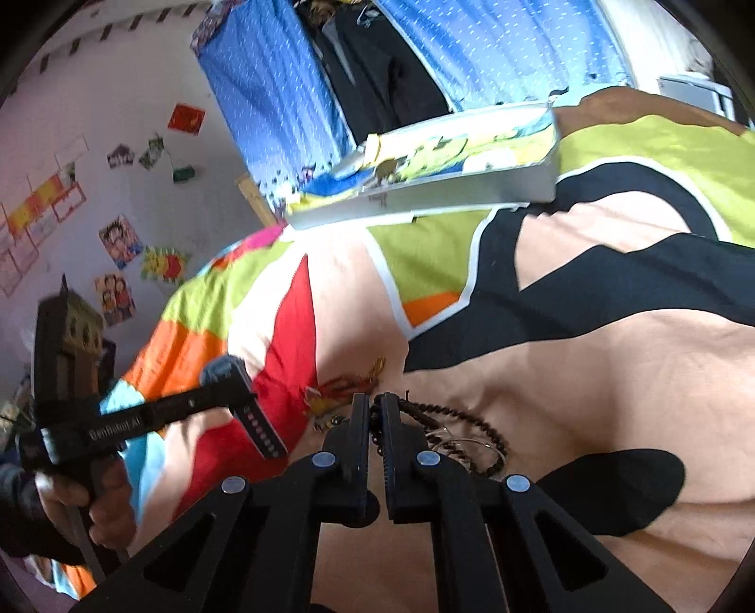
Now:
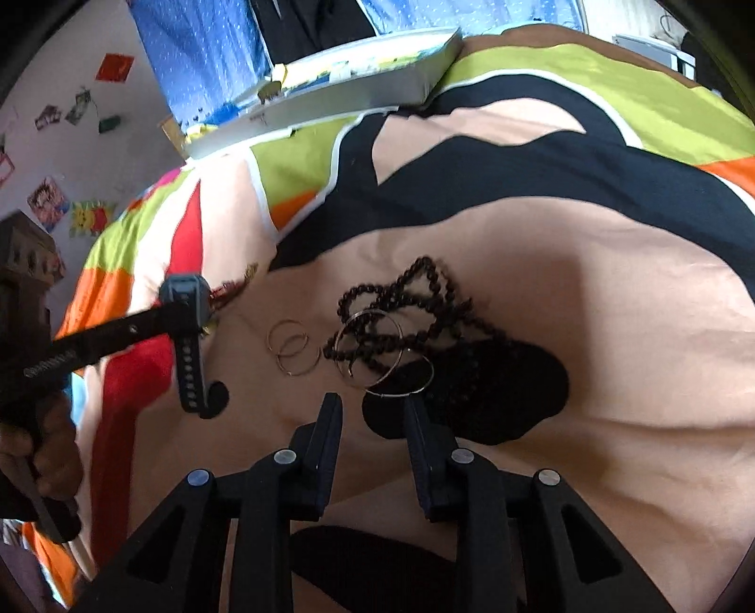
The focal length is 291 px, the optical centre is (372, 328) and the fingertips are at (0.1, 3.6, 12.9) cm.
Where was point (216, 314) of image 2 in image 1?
[340, 409]
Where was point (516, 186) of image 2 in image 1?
[648, 298]
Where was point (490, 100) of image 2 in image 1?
[602, 194]
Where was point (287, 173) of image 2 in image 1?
[418, 265]
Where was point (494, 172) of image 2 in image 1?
[630, 285]
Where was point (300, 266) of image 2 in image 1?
[441, 371]
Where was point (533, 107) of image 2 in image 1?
[641, 201]
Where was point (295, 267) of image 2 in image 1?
[435, 370]
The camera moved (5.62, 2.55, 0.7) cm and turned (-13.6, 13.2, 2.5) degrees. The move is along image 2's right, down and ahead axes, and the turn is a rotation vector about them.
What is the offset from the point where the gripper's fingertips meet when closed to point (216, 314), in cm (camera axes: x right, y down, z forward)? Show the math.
In image 1: (340, 409)
Lens distortion: too large to triangulate
Depth ≈ 22.2 cm
Right of the camera ≈ -13.3 cm
Down from the camera ≈ -1.2 cm
Offset = (right, down, depth) - fingertips = (-13.3, -1.2, 22.2) - (0.1, 3.6, 12.9) = (-13.4, -4.8, 9.3) cm
Between the fingers? no
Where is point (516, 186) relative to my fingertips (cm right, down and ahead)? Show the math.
In image 1: (648, 298)
Lens distortion: too large to triangulate
Depth ≈ 14.0 cm
Right of the camera ≈ 8.4 cm
Down from the camera ≈ -8.4 cm
Offset = (right, down, depth) - fingertips = (8.4, -8.4, 14.0) - (0.1, 3.6, 12.9) = (8.3, -12.0, 1.1) cm
Between the fingers? no
